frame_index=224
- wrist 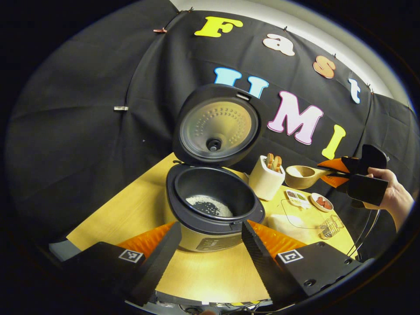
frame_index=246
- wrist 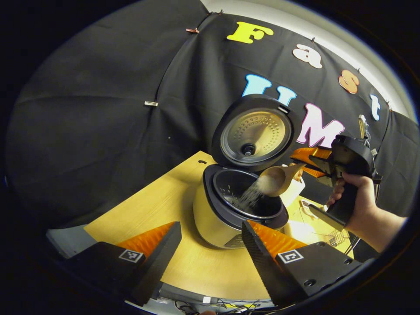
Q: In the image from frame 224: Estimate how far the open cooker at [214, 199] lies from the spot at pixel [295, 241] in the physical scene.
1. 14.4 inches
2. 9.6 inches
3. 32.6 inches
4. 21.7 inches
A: 1
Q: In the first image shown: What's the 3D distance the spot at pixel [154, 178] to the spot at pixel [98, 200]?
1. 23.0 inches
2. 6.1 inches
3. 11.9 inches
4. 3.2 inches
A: 1
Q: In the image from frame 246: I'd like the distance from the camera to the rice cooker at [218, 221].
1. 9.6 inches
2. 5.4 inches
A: 1
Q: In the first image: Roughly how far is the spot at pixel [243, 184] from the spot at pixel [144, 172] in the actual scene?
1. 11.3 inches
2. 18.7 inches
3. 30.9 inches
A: 3
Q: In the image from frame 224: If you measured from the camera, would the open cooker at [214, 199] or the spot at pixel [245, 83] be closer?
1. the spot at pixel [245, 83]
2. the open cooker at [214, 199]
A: 2
